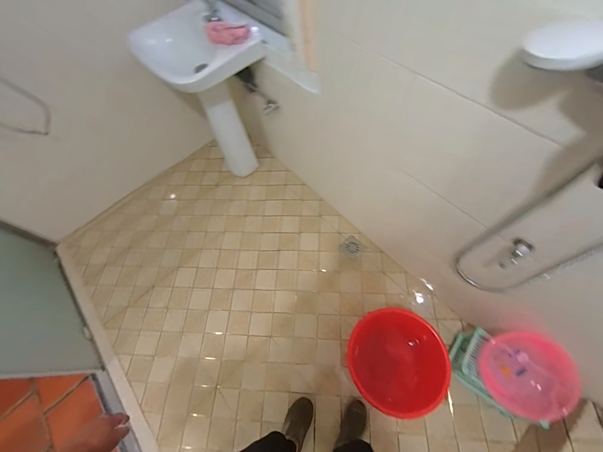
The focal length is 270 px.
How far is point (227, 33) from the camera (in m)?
0.934
